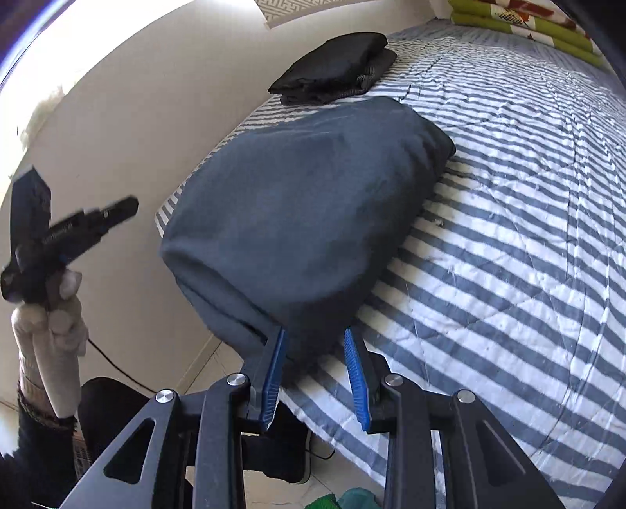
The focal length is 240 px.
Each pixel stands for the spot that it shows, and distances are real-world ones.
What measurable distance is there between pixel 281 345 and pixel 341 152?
167 millimetres

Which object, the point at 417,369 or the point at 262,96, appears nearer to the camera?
the point at 417,369

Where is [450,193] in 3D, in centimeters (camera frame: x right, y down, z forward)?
(13.2, -7.6, 20.2)

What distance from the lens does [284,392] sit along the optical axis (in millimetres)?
184

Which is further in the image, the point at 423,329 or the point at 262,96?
the point at 262,96

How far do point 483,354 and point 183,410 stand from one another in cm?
17.7

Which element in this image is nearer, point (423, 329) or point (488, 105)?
point (423, 329)

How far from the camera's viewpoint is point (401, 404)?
65 mm

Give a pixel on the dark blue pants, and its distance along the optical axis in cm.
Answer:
(301,212), 18.0 cm

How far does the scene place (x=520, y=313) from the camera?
0.131 metres

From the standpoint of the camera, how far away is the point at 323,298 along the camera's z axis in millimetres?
159

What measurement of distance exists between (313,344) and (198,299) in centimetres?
11.0

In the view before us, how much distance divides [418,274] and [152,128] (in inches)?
25.51

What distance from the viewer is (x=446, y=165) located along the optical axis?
21.9 centimetres

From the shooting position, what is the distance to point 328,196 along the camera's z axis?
0.178m

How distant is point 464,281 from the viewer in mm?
162

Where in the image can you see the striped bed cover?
[509, 235]

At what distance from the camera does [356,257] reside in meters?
0.162

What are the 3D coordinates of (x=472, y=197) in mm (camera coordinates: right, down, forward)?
(149, -70, 189)
